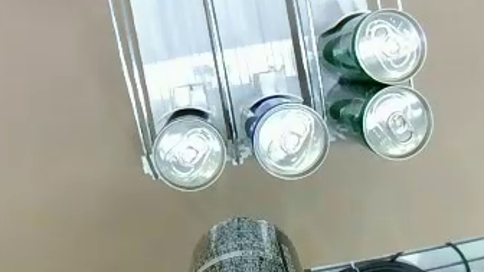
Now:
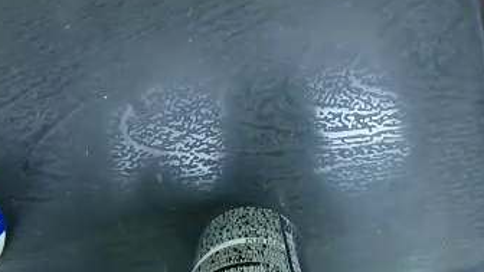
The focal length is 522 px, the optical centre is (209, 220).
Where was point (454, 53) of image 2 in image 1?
out of view
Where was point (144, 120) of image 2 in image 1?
out of view
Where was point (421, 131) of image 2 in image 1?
out of view
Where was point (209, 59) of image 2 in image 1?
out of view
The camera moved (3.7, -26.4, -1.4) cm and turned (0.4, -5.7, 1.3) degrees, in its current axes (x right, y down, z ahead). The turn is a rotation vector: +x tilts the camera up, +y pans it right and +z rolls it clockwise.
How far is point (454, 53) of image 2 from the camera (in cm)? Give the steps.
Same point in image 1: out of view, so can't triangulate
Estimated depth ≈ 23.1 cm
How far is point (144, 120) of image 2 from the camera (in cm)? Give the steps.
Same point in image 1: out of view, so can't triangulate
Estimated depth ≈ 25.3 cm
